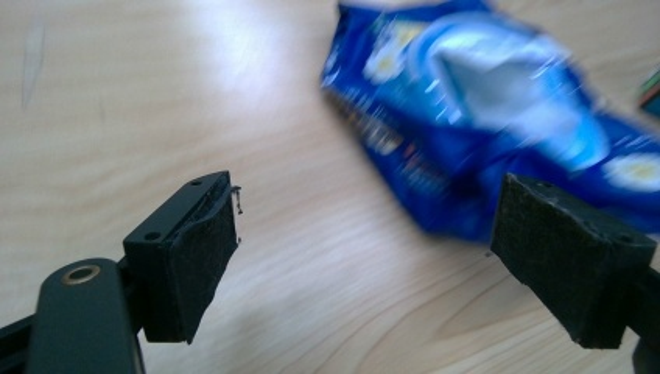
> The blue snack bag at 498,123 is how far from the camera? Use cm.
Approx. 14.9 centimetres.
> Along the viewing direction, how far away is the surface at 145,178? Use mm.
Approx. 160 millimetres.
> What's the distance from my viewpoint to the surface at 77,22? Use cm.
Approx. 22.4 centimetres.
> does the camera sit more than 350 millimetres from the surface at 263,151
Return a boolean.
False
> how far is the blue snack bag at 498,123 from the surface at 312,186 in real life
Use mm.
Approx. 91 millimetres.
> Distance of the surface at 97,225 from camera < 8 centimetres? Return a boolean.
False
